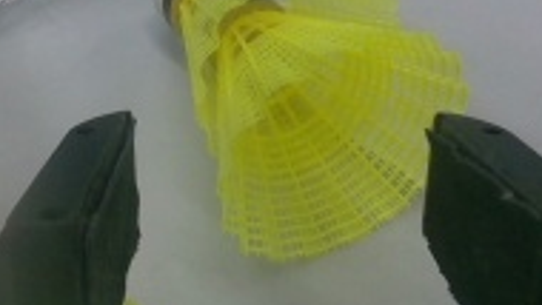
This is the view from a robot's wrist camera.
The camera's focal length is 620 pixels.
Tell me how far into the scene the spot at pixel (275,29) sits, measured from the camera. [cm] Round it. 15
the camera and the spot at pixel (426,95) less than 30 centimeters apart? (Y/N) Y.
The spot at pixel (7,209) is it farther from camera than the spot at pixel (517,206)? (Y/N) Y.
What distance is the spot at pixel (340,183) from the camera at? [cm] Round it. 17
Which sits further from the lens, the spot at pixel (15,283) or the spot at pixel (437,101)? spot at pixel (437,101)
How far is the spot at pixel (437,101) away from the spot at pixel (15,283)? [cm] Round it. 12
